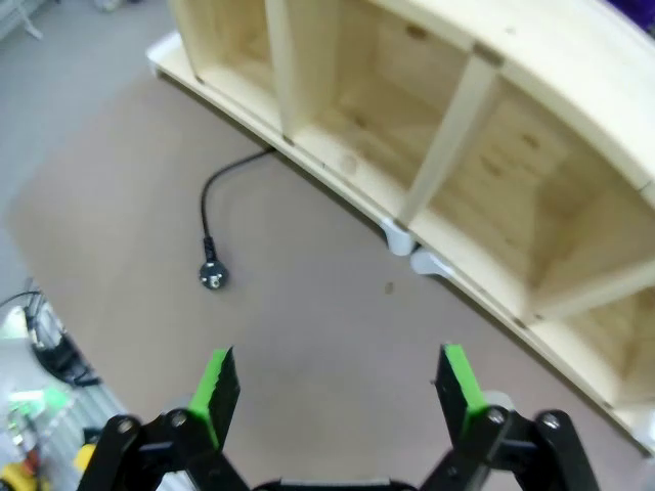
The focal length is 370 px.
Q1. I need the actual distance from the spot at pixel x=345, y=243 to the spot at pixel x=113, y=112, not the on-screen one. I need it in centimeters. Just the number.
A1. 48.9

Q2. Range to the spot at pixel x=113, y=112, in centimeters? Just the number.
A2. 56.6

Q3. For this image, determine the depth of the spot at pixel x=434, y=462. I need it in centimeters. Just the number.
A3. 40.3

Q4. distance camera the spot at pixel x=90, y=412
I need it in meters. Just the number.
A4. 0.525

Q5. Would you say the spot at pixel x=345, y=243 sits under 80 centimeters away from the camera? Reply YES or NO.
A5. YES

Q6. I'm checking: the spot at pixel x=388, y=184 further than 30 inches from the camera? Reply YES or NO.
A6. NO

